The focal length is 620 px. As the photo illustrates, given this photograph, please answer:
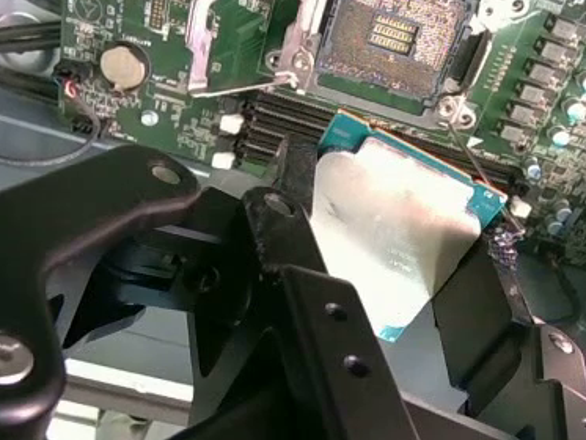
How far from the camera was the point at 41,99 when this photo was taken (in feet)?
1.08

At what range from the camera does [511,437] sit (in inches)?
3.62

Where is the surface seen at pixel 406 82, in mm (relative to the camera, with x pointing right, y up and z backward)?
(53, 63, -287)

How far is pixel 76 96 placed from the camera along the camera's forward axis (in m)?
0.30

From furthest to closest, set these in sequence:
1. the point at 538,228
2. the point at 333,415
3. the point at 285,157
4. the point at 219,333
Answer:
the point at 538,228, the point at 285,157, the point at 219,333, the point at 333,415

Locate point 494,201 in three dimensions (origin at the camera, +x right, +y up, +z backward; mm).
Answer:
(47, 4, -142)

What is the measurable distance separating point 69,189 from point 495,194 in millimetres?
92

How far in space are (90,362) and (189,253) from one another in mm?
106

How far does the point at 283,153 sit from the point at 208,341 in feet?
0.15

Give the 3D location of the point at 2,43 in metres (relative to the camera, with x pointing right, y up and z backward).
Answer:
(-0.137, 0.084, -0.310)

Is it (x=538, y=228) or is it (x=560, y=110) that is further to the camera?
(x=538, y=228)

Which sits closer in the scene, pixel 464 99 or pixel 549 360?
pixel 549 360

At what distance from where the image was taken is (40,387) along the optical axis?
0.06 m

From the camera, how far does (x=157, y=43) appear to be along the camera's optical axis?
29.2 cm

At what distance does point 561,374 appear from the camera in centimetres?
10.5

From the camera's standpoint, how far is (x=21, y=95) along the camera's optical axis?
0.33 metres

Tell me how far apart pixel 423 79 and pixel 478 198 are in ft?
0.51

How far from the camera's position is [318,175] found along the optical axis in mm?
137

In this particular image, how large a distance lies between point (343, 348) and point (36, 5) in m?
0.28

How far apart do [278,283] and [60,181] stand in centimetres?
3.5

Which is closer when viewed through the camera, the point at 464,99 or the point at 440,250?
the point at 440,250

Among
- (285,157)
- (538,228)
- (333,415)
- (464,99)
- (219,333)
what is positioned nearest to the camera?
(333,415)

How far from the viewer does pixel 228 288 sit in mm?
108
